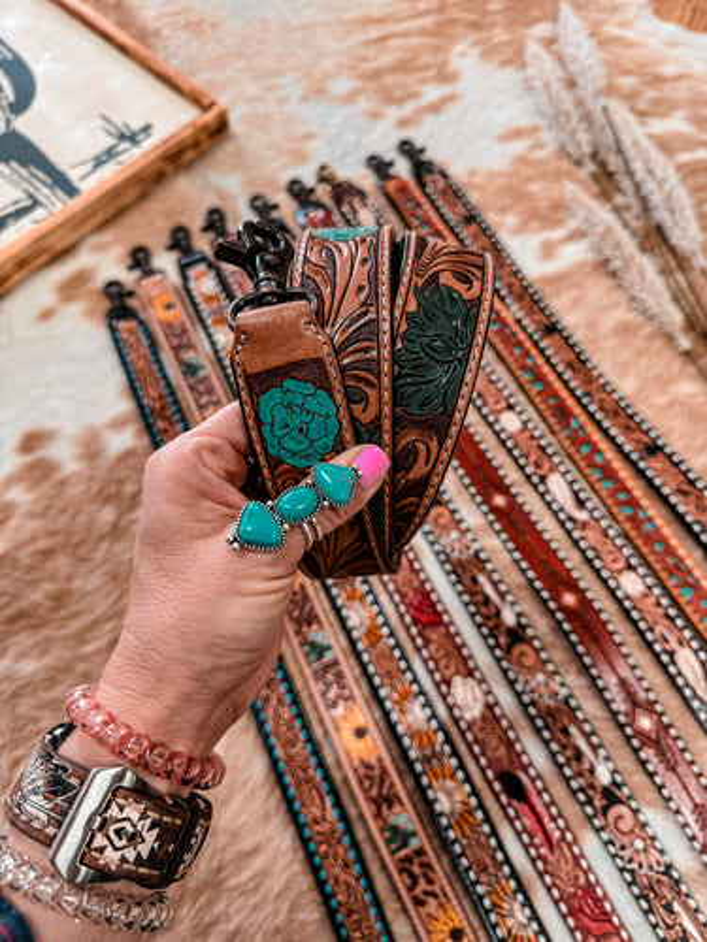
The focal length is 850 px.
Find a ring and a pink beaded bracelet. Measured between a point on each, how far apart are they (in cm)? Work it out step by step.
Ring: at (293, 509), depth ≈ 28.4 cm
Pink beaded bracelet: at (140, 745), depth ≈ 29.2 cm
Difference across the image ≈ 9.7 cm
Depth difference = 29.2 - 28.4 = 0.8 cm
Straight-line distance = √(difference across the image² + depth difference²) = √(9.7² + 0.8²) = 9.7 cm
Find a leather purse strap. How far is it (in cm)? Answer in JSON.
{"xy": [368, 377], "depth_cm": 32.0}
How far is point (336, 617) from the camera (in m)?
0.45
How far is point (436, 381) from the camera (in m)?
0.33
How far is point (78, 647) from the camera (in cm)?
44.1
